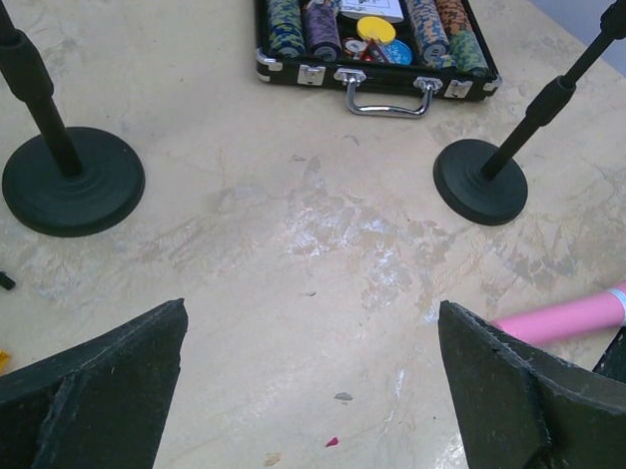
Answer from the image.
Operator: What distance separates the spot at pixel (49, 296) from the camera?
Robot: approximately 340 mm
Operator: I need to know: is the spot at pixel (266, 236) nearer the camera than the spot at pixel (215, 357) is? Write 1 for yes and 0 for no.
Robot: 0
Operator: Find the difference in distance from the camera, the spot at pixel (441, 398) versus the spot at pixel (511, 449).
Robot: approximately 269 mm
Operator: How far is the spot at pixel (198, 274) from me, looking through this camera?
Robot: approximately 370 mm
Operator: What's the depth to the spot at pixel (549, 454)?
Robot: approximately 71 mm
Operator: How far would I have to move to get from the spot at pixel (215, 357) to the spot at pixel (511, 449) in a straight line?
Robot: approximately 285 mm
